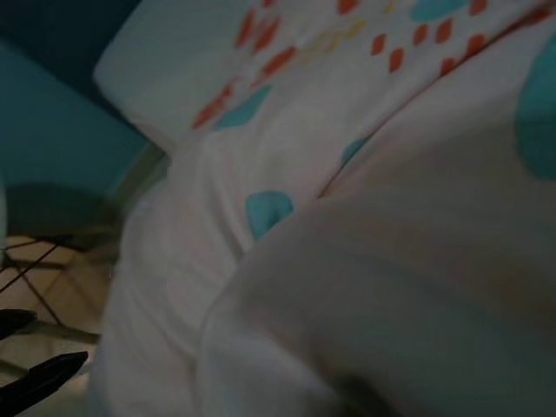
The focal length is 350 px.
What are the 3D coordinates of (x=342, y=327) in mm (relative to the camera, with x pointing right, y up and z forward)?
(13, -24, 70)

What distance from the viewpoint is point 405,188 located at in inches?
3.47

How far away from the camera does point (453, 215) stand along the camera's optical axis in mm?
78

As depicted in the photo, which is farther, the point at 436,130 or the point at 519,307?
the point at 436,130

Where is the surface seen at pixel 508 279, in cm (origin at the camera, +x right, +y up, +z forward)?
(4.5, -1.5, 6.8)

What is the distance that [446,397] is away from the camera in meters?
0.080

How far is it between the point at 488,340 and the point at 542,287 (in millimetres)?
26

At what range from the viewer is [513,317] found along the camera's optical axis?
0.067 m

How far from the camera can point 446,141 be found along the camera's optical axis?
0.096 metres

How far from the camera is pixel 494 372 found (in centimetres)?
7.9

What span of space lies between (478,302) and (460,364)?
0.075 ft

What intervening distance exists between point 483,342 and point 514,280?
24 mm

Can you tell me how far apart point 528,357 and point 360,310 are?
0.129 feet

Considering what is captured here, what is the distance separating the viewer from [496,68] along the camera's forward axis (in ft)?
0.322

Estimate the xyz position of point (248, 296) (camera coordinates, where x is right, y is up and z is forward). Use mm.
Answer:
(-7, -22, 83)

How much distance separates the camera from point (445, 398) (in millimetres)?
80

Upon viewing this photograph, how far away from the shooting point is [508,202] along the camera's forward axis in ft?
0.251
